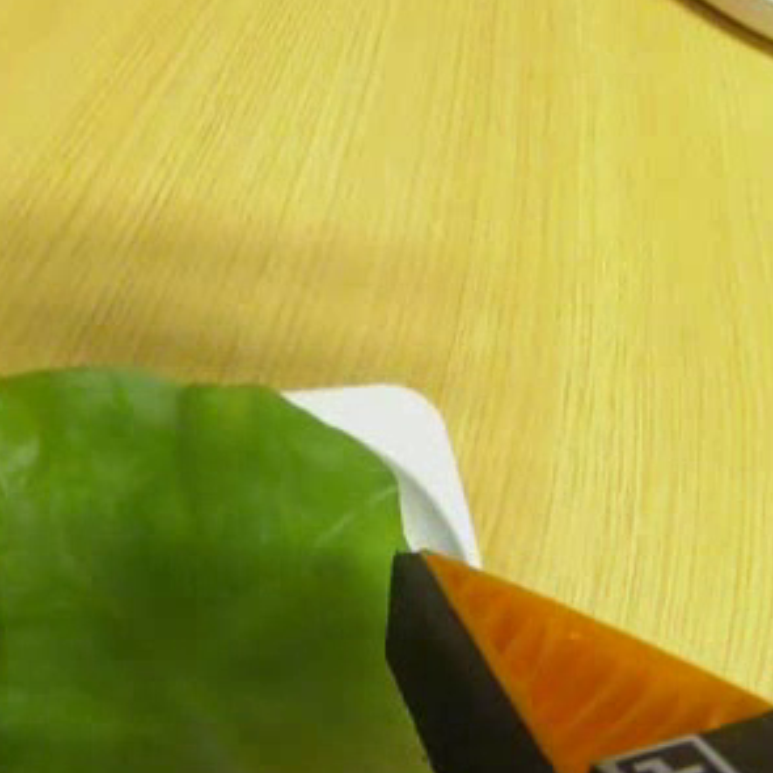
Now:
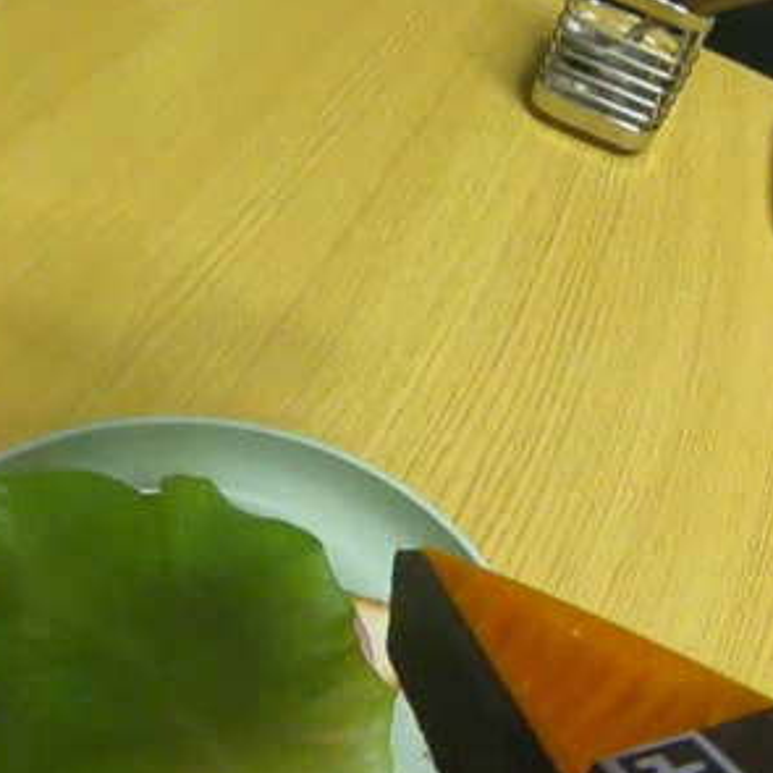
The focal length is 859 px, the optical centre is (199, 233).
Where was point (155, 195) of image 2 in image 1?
out of view
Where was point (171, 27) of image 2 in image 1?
out of view
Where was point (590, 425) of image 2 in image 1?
out of view
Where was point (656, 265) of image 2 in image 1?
out of view
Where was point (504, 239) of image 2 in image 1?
out of view
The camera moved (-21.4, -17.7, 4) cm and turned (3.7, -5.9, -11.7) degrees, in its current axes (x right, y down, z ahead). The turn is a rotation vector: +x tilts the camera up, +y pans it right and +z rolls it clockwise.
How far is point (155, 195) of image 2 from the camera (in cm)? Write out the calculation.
Match in image 1: out of view, so can't triangulate
Depth ≈ 37.8 cm
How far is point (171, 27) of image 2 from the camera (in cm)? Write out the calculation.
Match in image 1: out of view, so can't triangulate
Depth ≈ 47.8 cm
